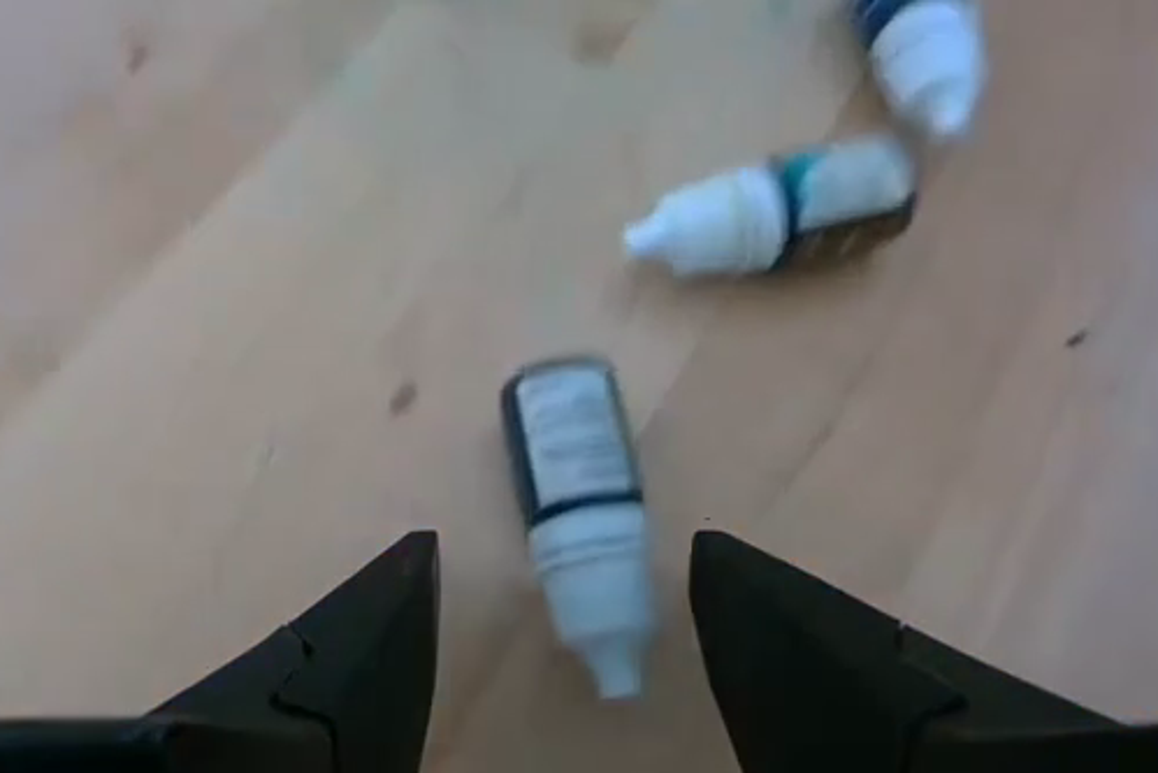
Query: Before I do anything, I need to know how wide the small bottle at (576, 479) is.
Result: Around 1.7 centimetres across.
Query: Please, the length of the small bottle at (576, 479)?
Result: around 5.1 centimetres
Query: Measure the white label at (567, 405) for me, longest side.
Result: Maybe 2.0 centimetres.
